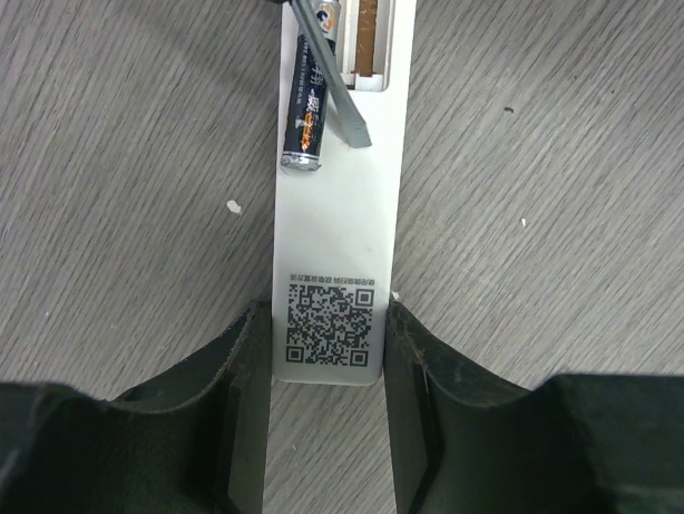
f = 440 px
Question: Camera distance of the spot at pixel x=191, y=81?
(a) 23 centimetres
(b) 14 centimetres
Answer: b

Question: At what distance from the camera does the spot at pixel x=208, y=304 appear?
(a) 32 centimetres
(b) 15 centimetres
Answer: b

Question: I'd like the distance from the camera to the spot at pixel x=585, y=11.
(a) 13 centimetres
(b) 19 centimetres
Answer: a

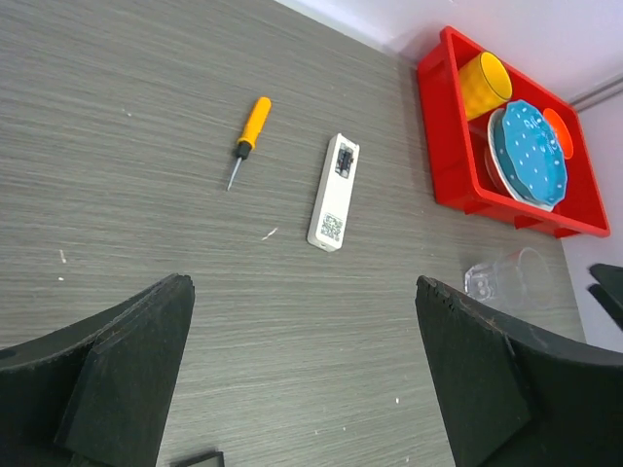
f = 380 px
Question: Camera distance of the spot at pixel x=34, y=276?
(a) 28 centimetres
(b) 49 centimetres
Answer: a

Question: At what distance from the camera does the spot at pixel x=144, y=127 appear?
(a) 22 centimetres
(b) 36 centimetres
(c) 13 centimetres
(d) 8 centimetres
Answer: b

Question: I'd like the distance from the camera to the spot at pixel x=234, y=360.
(a) 8 centimetres
(b) 17 centimetres
(c) 34 centimetres
Answer: c

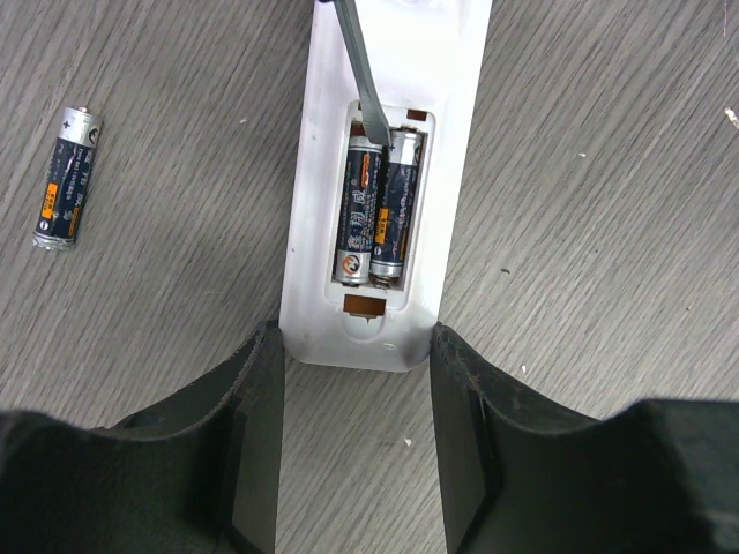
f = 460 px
Question: Camera distance of the spot at pixel x=386, y=263?
(a) 43 centimetres
(b) 13 centimetres
(c) 24 centimetres
(d) 77 centimetres
Answer: b

Question: At what distance from the camera does the spot at pixel x=573, y=304 appear?
(a) 29 centimetres
(b) 16 centimetres
Answer: b

Question: I'd like the distance from the camera to the spot at pixel x=95, y=37.
(a) 13 centimetres
(b) 6 centimetres
Answer: a

